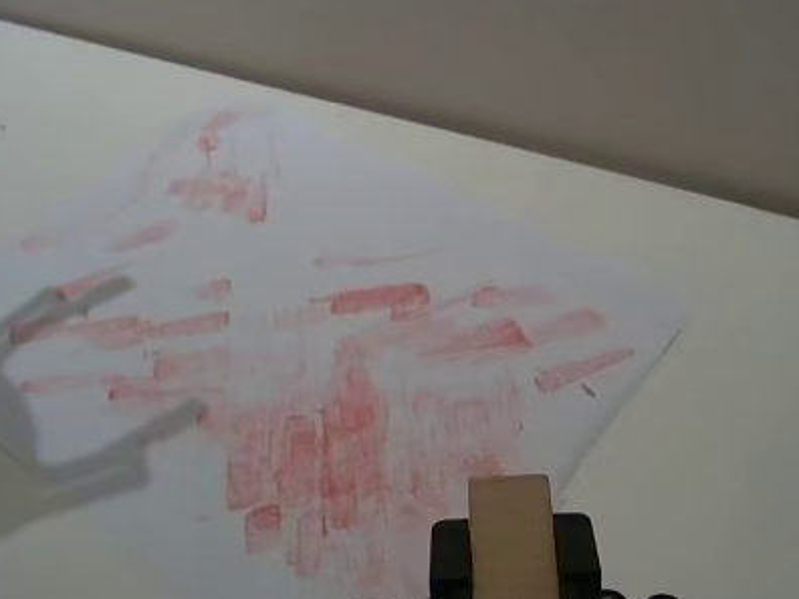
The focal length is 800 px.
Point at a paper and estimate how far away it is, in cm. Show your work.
Pixel: (378, 345)
Edges: (115, 537), (423, 177)
Size in pixels = √((423 − 115)² + (537 − 177)²) = 474 px
Actual size ≈ 20.9 cm
Distance from the camera = focal length × actual size / size in pixels = 800 × 20.9 / 474 = 35.3 cm
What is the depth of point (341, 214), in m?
0.376
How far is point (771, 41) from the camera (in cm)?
31.3
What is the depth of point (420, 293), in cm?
34.0
